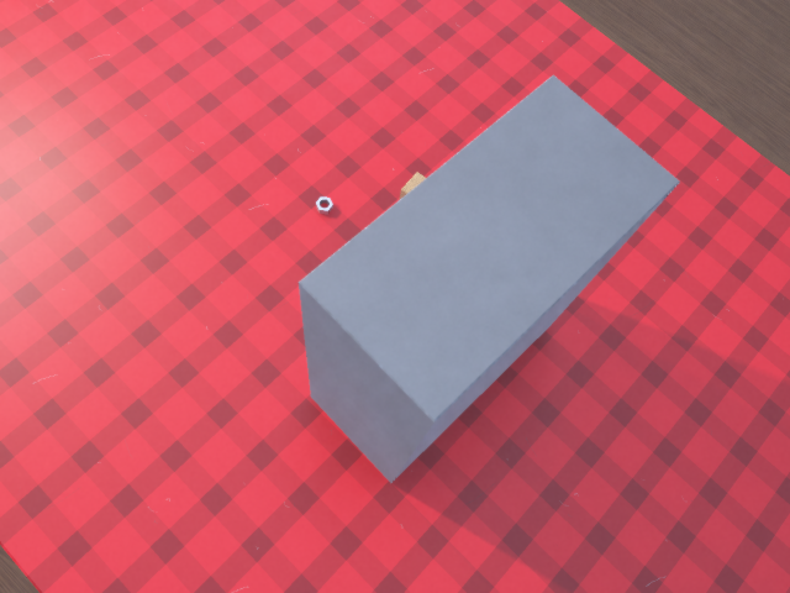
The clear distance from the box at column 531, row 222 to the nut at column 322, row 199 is 4 inches.
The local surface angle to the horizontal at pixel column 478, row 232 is 0°.
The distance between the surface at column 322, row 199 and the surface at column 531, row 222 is 11 inches.
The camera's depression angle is 68°.
